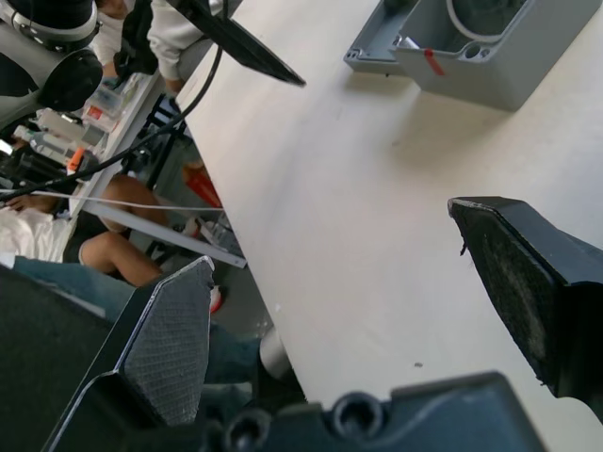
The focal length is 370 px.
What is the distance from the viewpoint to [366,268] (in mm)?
212

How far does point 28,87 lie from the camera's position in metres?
0.282

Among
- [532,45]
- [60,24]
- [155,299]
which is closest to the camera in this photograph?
[155,299]

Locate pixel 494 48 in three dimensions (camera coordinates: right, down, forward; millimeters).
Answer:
(87, -80, 166)

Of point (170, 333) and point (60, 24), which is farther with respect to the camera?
point (60, 24)

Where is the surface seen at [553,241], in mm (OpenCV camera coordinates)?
(46, 3, 67)

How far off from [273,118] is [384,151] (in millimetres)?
178

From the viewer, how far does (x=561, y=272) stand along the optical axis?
0.197ft

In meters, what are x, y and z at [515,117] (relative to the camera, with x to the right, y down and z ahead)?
(0.104, -0.052, 0.179)

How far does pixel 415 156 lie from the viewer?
0.217 m

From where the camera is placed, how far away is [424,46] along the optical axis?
215 millimetres

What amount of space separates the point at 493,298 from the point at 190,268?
7.8 cm

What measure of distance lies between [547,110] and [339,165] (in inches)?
5.20

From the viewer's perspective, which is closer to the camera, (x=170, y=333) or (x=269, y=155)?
(x=170, y=333)

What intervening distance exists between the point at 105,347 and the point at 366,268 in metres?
0.160

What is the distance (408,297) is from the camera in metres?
0.184

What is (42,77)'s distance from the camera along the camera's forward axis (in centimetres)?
27.4

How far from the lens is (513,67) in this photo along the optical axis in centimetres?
17.1

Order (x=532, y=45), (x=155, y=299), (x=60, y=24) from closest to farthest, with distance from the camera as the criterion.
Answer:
(x=155, y=299)
(x=532, y=45)
(x=60, y=24)

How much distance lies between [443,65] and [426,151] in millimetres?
46

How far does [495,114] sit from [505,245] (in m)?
0.140

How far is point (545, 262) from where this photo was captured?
0.207ft

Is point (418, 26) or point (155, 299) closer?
point (155, 299)
